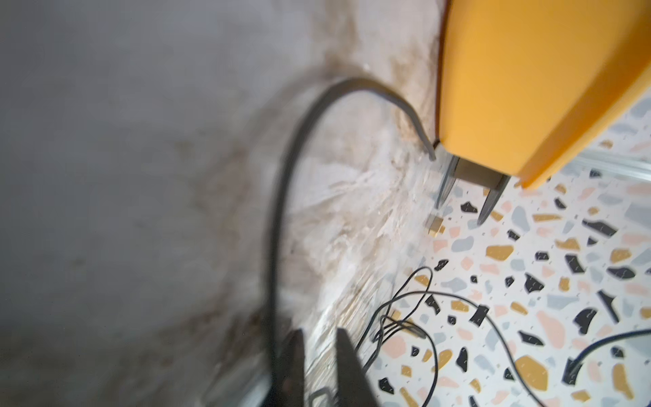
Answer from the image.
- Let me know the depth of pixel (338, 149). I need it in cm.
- About 7.6 centimeters from the camera.
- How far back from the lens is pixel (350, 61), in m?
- Its depth is about 0.065 meters.
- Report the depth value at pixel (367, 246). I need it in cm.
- 13.7 centimeters from the camera.
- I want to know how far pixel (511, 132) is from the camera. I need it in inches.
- I'd estimate 4.4 inches.
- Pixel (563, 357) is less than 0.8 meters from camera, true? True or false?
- True
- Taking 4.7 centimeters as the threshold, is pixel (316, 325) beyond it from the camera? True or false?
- True
